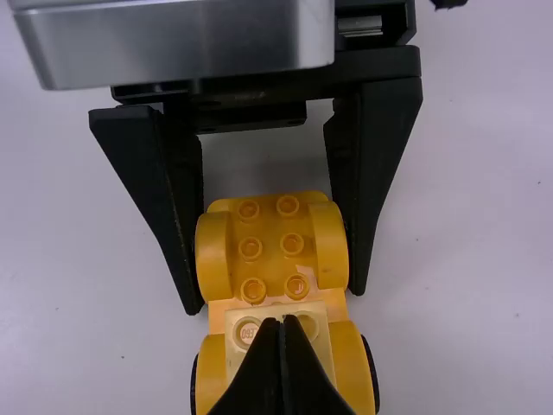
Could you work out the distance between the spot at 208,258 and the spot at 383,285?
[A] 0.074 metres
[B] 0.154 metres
A

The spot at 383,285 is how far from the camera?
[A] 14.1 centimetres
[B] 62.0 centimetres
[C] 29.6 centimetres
A

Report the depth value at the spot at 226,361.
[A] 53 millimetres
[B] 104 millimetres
B

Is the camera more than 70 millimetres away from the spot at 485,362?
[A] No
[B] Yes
B

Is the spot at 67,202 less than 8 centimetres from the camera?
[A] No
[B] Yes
A

